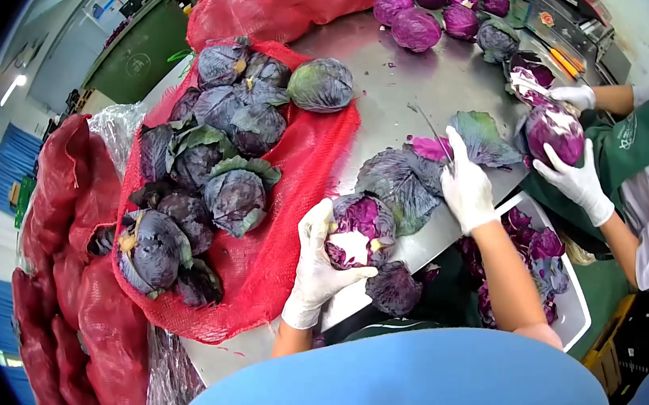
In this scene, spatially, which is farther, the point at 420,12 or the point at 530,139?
the point at 420,12

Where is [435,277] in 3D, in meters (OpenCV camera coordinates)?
(0.243, 0.167, 0.487)

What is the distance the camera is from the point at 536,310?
24.0cm

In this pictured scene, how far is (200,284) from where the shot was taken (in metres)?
0.467

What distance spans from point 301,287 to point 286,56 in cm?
49.6

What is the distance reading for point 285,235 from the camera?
44.1 centimetres

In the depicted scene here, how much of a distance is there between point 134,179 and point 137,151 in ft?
0.207

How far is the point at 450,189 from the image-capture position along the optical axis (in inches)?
13.21

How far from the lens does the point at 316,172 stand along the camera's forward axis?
484mm

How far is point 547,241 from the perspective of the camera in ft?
1.601

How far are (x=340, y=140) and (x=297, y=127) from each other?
130 mm

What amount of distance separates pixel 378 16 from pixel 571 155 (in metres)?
0.629

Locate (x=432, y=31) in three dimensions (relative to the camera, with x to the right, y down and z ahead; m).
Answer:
(0.258, -0.431, 0.460)

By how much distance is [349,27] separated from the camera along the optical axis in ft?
2.162

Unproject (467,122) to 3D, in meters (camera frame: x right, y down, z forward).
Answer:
(0.310, -0.180, 0.452)

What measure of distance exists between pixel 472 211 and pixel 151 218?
0.536 metres

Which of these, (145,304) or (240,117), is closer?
(145,304)

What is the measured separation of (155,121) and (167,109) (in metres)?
0.056

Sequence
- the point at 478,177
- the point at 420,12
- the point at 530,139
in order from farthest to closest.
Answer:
the point at 420,12 → the point at 530,139 → the point at 478,177

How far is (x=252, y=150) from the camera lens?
20.21 inches

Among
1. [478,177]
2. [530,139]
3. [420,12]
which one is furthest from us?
[420,12]

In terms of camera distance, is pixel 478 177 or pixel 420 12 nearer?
pixel 478 177

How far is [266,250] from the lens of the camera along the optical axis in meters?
0.440
